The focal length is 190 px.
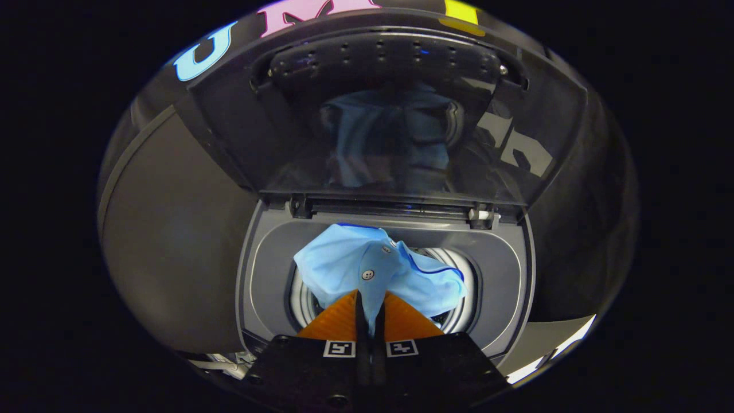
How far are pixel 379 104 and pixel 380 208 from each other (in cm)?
14.3

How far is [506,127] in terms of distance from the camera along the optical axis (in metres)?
0.108

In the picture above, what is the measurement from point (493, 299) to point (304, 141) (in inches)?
11.97

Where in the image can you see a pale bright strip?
(563,346)

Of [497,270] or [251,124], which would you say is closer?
[251,124]

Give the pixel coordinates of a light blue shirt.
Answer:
[367, 269]

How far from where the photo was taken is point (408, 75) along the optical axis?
0.091m

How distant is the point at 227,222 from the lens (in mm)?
200

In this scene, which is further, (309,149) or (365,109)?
(309,149)

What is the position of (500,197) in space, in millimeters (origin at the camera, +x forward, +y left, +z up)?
(178, -151, 17)

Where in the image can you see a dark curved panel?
[172,229]

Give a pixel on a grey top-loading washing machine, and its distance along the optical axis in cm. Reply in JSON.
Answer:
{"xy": [269, 269], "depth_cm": 21.9}

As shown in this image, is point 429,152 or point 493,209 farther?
point 493,209

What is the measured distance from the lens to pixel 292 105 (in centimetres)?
12.0

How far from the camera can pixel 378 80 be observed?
0.319 ft

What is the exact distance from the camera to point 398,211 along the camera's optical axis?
225 millimetres

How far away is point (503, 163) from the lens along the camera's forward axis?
141mm

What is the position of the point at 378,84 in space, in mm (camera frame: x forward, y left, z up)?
(100, -4, 101)

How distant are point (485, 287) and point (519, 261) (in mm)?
65

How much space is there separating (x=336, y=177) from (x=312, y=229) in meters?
0.093

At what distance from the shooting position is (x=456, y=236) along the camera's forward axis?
20.9 cm
